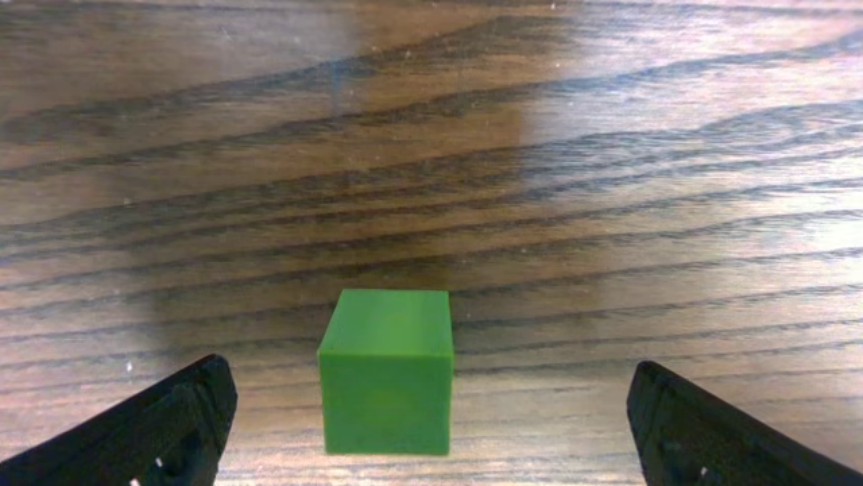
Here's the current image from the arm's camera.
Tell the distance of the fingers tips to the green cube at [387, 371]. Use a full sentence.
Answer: Right now, the green cube at [387, 371] is 1.9 centimetres from the gripper tips.
